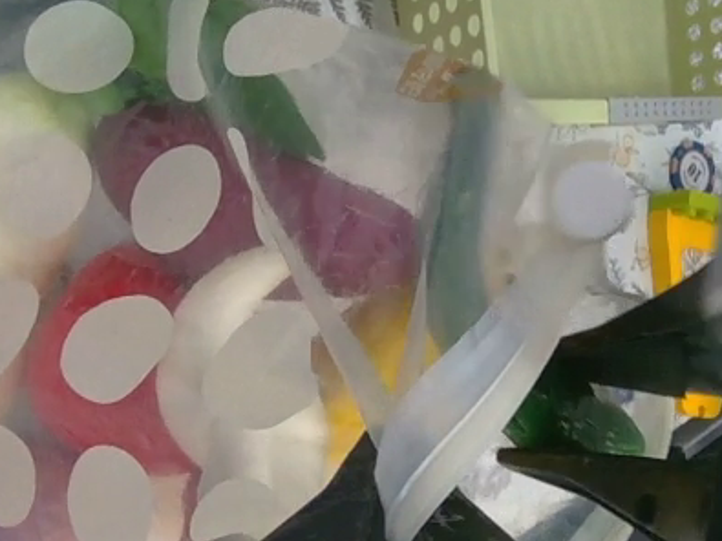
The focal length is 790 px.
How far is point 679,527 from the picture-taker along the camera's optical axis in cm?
16.0

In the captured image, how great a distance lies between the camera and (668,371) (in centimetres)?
19.9

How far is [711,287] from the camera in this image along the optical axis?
10.3 cm

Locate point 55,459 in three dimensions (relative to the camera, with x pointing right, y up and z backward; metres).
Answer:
(-0.078, -0.049, -0.201)

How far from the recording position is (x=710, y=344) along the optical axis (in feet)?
0.584

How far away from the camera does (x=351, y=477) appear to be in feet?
0.371

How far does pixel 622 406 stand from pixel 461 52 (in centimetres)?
18.3

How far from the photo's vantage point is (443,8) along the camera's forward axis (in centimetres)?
36.2

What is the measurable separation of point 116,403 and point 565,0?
365 millimetres

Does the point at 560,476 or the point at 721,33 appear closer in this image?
the point at 560,476

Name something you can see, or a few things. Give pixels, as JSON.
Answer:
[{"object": "bag", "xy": [86, 264]}]

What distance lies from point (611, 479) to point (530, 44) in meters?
0.313

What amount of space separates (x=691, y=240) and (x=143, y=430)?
39.6 cm

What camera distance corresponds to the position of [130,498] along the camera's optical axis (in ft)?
0.621

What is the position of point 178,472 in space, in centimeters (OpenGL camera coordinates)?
(-4.3, -4.8, -18.6)

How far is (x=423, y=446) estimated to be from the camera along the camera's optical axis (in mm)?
114
